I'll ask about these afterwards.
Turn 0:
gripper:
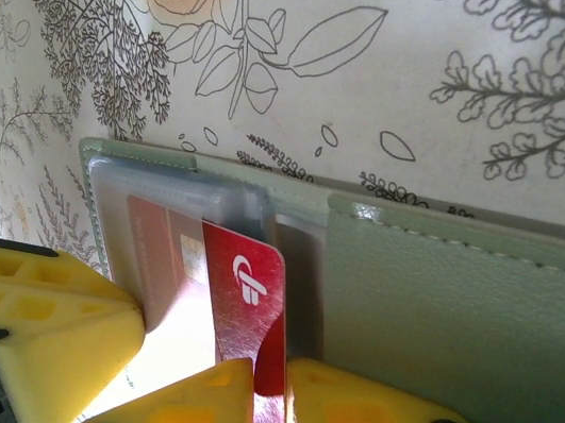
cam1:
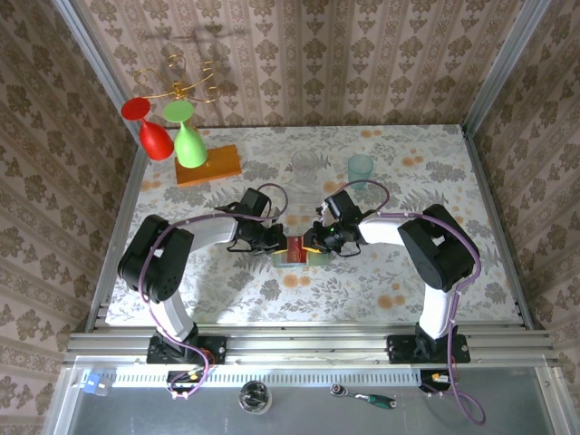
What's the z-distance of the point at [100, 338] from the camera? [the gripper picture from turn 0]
The distance between the lens and the point at [100, 338] is 10.9 cm.

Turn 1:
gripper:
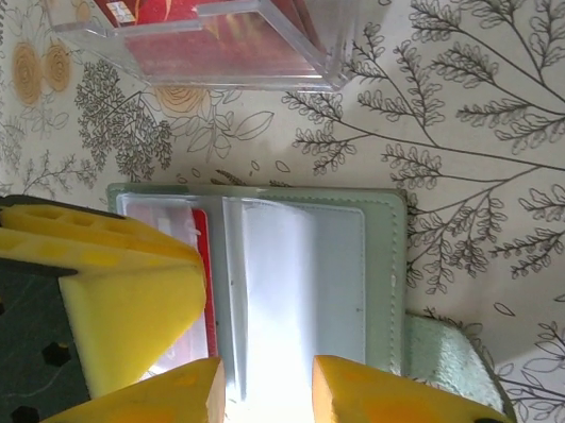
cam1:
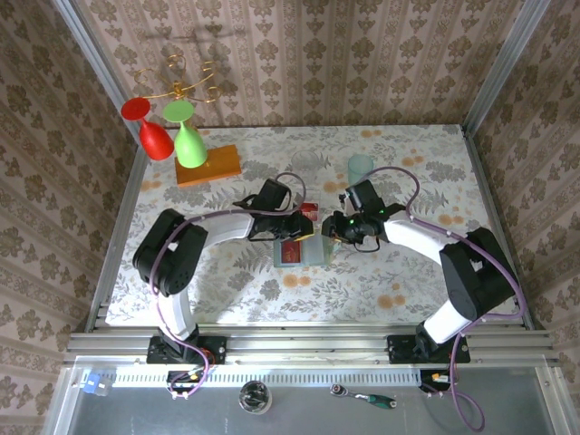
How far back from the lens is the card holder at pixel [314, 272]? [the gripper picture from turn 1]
In camera coordinates, the card holder at pixel [314, 272] has a depth of 15.1 cm.

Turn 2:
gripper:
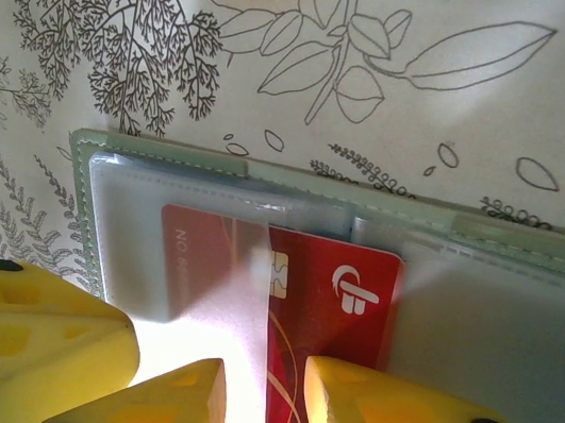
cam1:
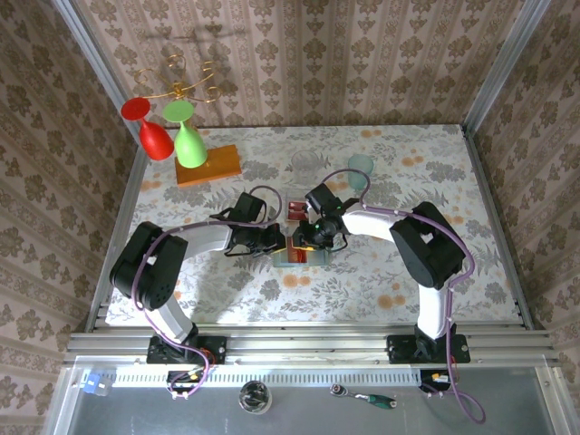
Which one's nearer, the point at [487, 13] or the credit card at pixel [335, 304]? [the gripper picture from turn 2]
Weighing the point at [487, 13] against the credit card at pixel [335, 304] for camera distance, the nearer is the point at [487, 13].

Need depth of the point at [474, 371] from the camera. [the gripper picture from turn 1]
The camera sees the point at [474, 371] at a depth of 12.8 cm.

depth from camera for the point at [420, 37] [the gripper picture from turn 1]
The point at [420, 37] appears at a camera distance of 12.3 cm.

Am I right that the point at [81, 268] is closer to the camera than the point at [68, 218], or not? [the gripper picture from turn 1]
Yep

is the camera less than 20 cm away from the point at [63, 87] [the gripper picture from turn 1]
Nope

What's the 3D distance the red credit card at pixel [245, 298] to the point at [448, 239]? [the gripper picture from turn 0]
The estimated distance from the point at [448, 239] to the red credit card at pixel [245, 298] is 4.3 cm.

